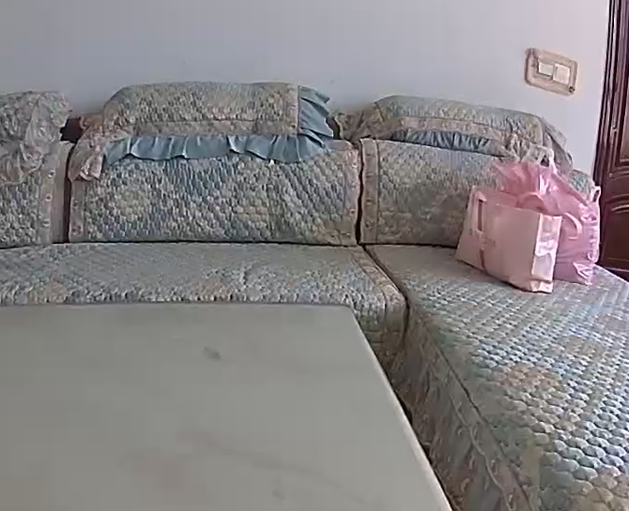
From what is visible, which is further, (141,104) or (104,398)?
(141,104)

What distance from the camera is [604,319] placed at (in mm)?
1337

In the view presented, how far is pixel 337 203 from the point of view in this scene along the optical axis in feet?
6.030

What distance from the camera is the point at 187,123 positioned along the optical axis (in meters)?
1.847

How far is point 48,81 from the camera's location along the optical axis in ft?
6.436

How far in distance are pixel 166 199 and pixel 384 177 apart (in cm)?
69.5

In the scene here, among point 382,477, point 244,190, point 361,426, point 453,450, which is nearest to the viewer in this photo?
point 382,477

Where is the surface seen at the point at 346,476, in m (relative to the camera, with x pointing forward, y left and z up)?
(0.546, -0.033, -0.219)

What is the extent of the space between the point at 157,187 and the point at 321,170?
516 mm

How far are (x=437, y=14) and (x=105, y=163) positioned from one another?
137.7cm

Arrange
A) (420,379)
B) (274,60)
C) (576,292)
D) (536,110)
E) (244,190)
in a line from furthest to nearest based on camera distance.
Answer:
1. (536,110)
2. (274,60)
3. (244,190)
4. (576,292)
5. (420,379)

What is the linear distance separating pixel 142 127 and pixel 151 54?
1.246 ft

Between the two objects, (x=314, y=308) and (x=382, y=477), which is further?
(x=314, y=308)

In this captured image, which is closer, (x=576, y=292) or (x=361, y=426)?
(x=361, y=426)

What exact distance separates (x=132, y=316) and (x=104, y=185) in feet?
3.042

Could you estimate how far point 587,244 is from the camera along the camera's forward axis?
5.461 feet

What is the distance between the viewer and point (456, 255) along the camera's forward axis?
69.96 inches

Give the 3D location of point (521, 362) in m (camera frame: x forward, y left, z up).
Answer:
(1.002, -0.381, -0.185)

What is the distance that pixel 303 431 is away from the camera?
0.624 meters

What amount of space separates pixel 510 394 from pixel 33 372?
728 mm

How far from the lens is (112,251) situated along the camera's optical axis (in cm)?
162.5

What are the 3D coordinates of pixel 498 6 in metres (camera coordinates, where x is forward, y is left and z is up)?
(2.177, -0.744, 1.078)

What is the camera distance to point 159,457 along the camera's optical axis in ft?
1.820
